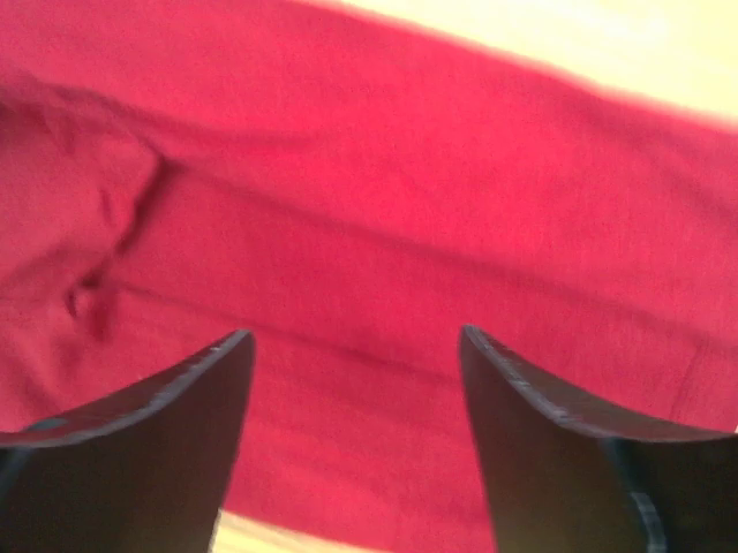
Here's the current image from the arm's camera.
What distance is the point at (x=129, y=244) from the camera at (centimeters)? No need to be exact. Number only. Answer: 24
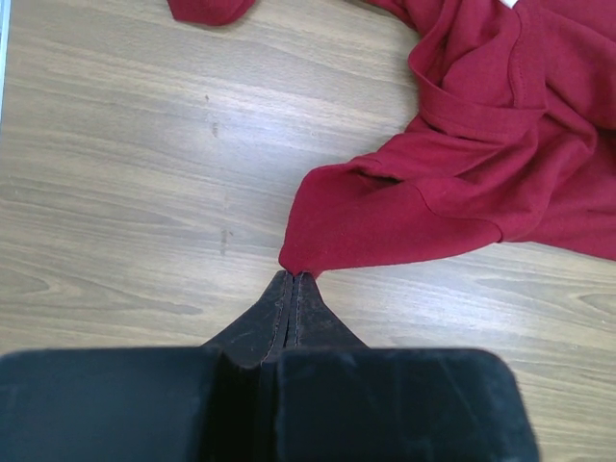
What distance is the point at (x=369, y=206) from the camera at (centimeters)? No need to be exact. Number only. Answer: 28
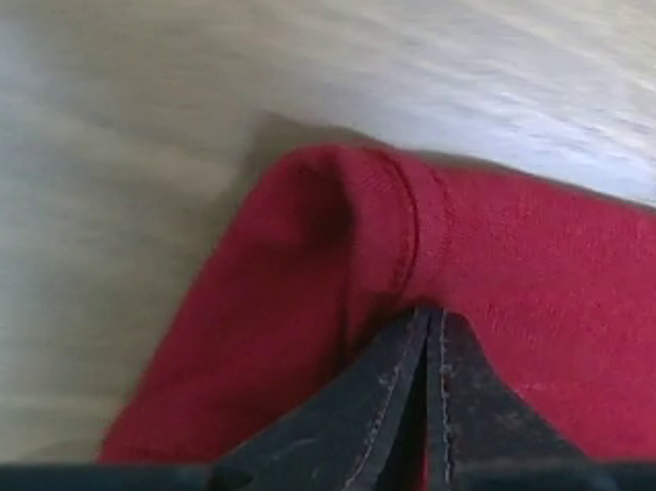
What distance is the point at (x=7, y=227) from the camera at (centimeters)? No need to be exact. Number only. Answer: 14
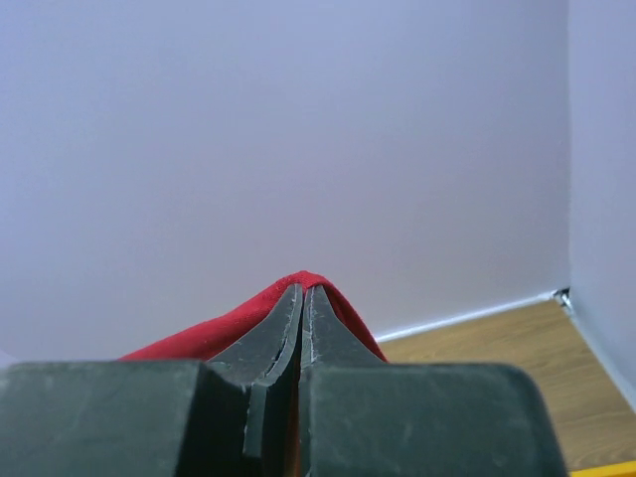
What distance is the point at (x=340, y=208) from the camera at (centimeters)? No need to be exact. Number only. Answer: 67
